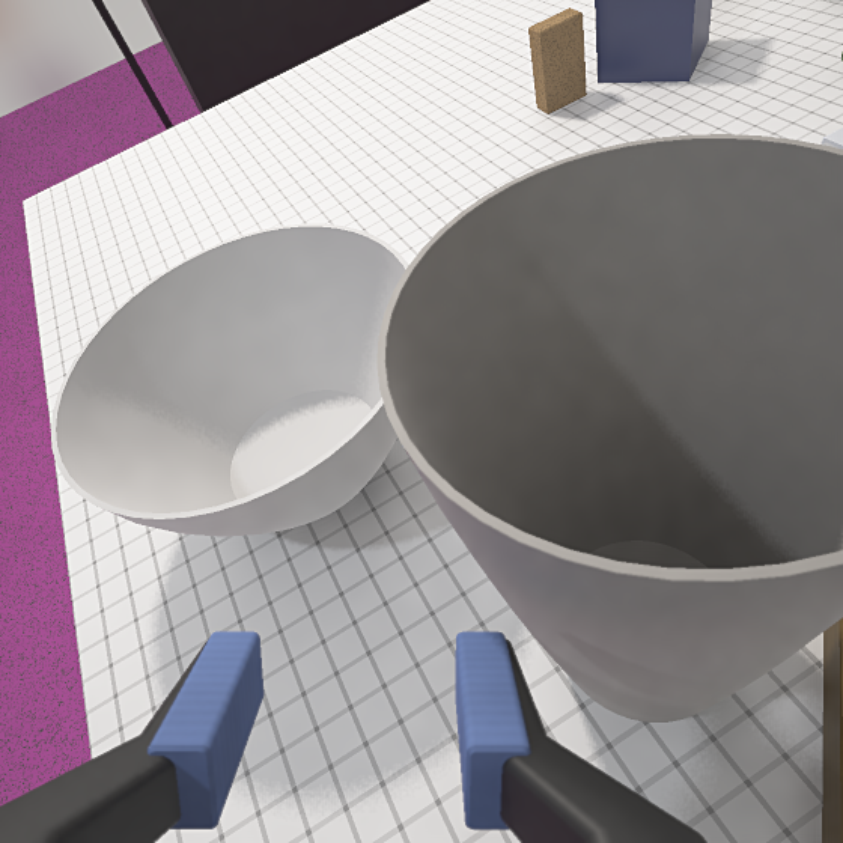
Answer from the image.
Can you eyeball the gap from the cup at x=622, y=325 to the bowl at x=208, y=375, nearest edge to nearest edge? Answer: approximately 4.6cm
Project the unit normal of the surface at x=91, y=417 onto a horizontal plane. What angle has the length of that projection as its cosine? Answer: approximately 19°
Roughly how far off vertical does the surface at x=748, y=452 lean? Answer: approximately 8°
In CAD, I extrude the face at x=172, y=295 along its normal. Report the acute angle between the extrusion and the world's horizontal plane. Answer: approximately 14°
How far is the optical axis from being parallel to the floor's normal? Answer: approximately 41°
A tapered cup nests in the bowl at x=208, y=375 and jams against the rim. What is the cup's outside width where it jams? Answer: approximately 14.4cm
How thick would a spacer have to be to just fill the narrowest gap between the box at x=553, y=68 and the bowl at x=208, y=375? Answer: approximately 23.0cm
